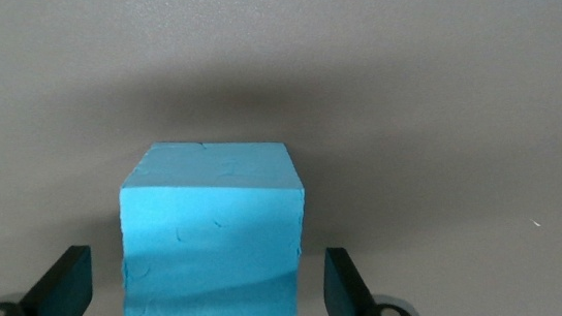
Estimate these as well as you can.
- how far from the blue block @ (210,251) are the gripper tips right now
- 0.035 meters.
